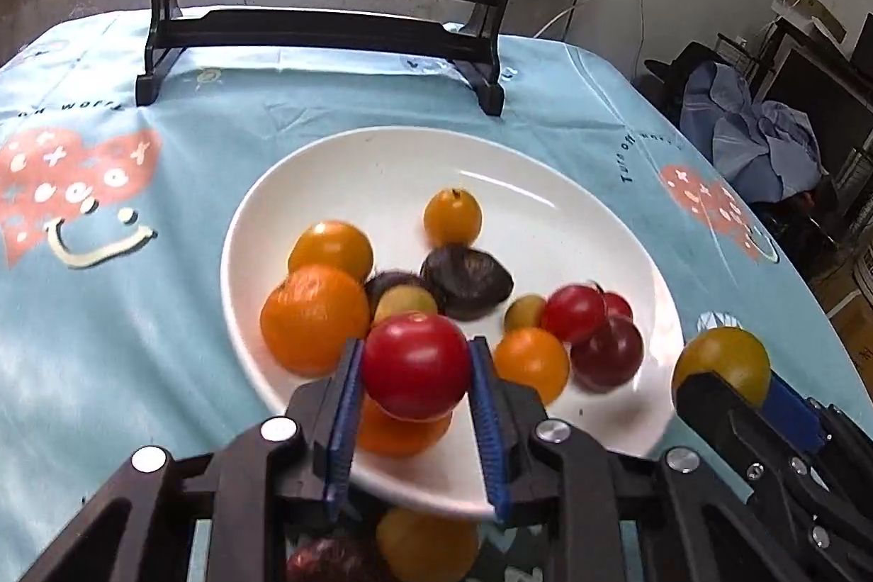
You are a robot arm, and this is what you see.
Question: What's the grasp width for the red tomato at (x=415, y=355) in millimeters? Roughly is fine.
Answer: 28mm

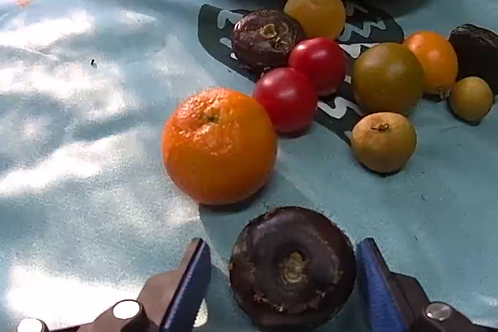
Question: What's the grasp width for the smooth orange fruit at (x=218, y=139)?
A. 176mm B. 87mm C. 354mm D. 43mm
Answer: D

